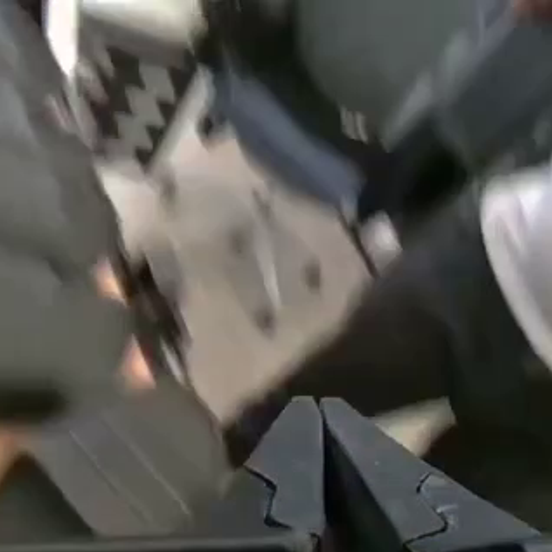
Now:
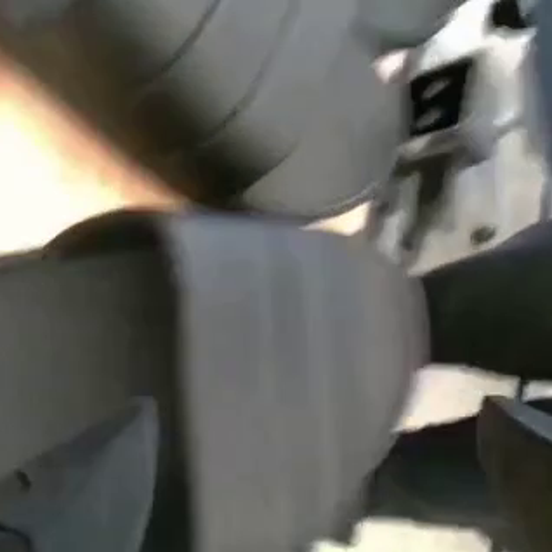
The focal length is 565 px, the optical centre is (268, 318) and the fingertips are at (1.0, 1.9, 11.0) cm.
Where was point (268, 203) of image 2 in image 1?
[75, 390]
